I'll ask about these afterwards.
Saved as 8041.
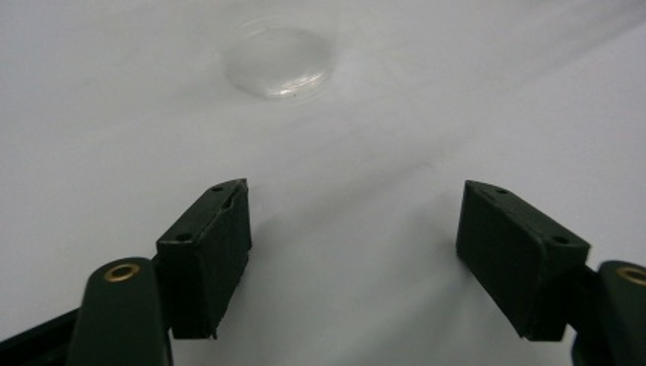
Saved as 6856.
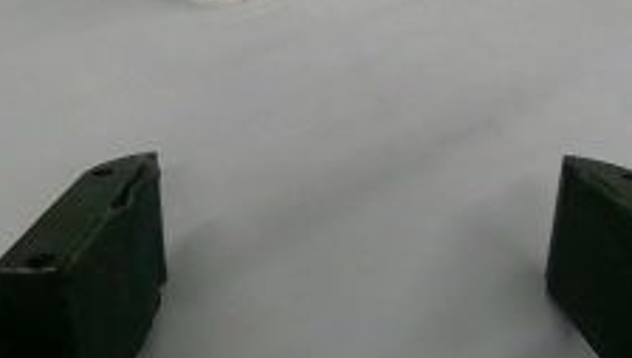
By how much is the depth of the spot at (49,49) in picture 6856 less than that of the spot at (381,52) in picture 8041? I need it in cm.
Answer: 2.4 centimetres
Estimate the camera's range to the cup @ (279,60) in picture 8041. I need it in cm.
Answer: 15.4 centimetres
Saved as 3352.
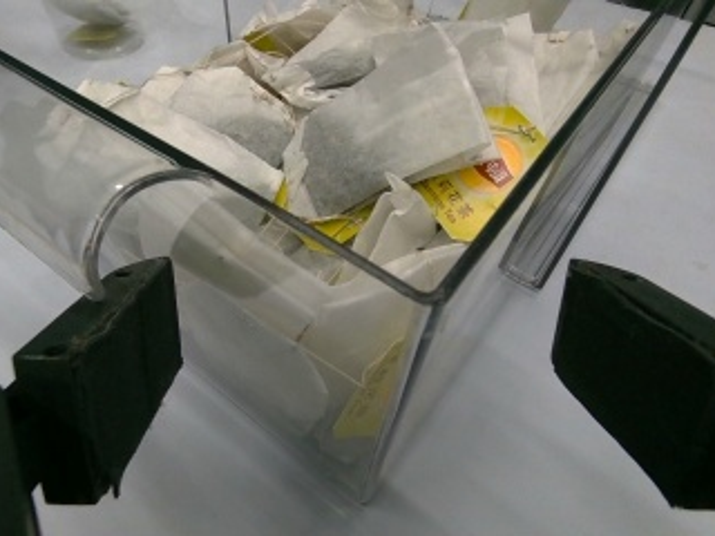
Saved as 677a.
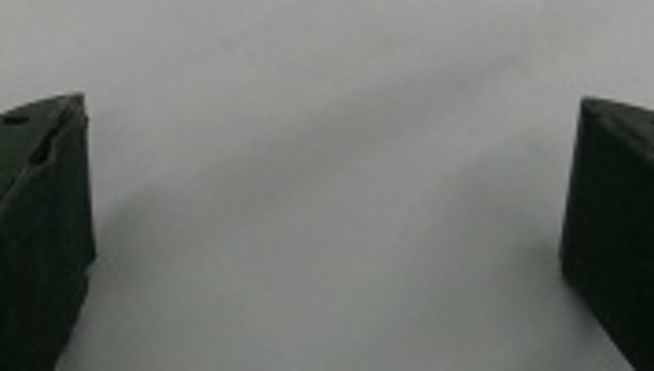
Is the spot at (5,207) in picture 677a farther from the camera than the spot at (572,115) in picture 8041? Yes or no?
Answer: no
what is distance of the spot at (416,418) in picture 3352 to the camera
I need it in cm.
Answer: 14.7 centimetres
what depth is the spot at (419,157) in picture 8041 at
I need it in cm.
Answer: 12.7 centimetres
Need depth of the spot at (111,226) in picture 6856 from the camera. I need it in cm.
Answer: 7.5 centimetres
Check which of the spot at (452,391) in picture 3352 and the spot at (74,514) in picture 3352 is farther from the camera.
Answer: the spot at (452,391) in picture 3352
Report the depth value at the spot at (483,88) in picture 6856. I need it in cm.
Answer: 13.1 centimetres
